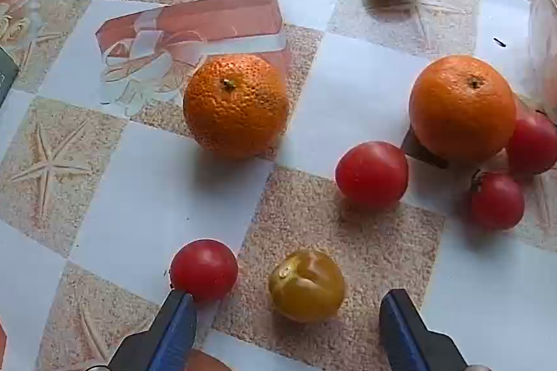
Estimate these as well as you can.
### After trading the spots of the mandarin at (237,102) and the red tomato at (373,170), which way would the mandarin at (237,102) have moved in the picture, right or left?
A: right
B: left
A

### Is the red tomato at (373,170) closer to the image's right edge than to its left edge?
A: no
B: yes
B

